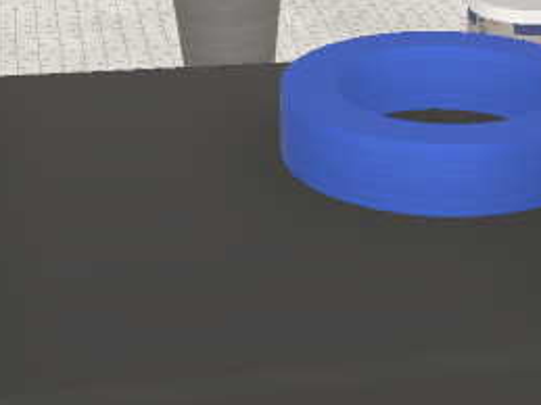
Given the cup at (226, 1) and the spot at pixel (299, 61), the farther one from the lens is the cup at (226, 1).
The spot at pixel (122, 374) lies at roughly 40.2 centimeters from the camera.
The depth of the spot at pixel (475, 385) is 65.5 centimeters.
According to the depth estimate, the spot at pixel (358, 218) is 48.3 centimeters from the camera.
